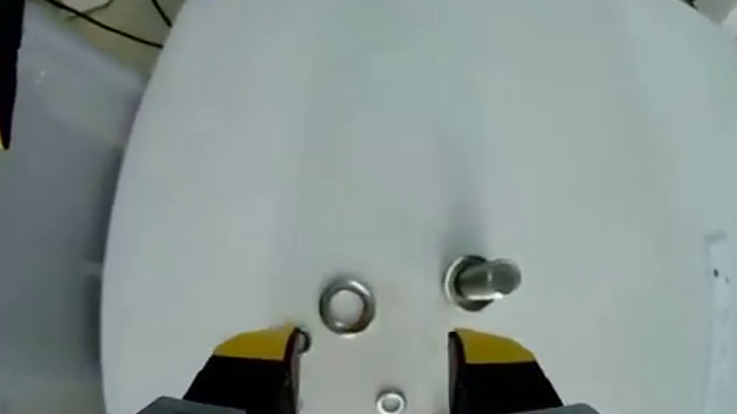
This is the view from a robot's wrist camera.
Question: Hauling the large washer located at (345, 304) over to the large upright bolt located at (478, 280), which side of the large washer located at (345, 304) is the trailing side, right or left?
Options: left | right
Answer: left

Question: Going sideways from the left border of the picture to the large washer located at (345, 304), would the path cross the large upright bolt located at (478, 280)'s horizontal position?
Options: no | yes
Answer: no

